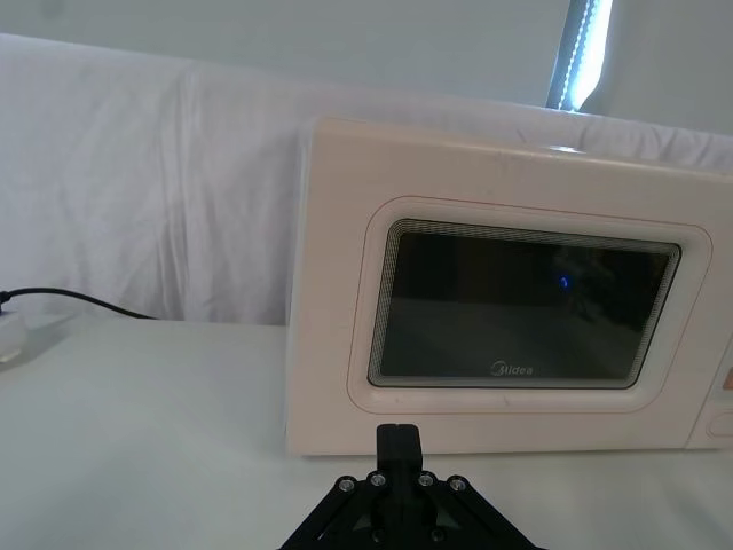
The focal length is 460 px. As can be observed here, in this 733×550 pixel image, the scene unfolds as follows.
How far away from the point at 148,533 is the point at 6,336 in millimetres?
272

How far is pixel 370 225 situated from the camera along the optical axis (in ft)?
0.916

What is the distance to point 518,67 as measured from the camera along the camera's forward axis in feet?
2.698

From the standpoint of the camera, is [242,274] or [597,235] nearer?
[597,235]

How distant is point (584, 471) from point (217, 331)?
1.333ft

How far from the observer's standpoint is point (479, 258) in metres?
0.305

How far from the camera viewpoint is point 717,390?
1.248ft

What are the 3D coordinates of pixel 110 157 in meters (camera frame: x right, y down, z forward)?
(-0.313, -0.142, 0.543)

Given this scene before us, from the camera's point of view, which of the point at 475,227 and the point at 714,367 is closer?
the point at 475,227

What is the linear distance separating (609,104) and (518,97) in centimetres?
18.3

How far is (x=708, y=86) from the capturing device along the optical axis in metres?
0.859

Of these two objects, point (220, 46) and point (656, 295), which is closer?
point (656, 295)

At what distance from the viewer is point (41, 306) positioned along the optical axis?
21.74 inches

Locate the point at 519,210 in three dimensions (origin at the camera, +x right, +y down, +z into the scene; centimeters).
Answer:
(9.6, -4.2, 29.3)

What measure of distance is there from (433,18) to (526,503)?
2.488 ft

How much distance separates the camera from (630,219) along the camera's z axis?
0.310 metres

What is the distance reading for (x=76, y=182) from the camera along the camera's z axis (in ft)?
1.791
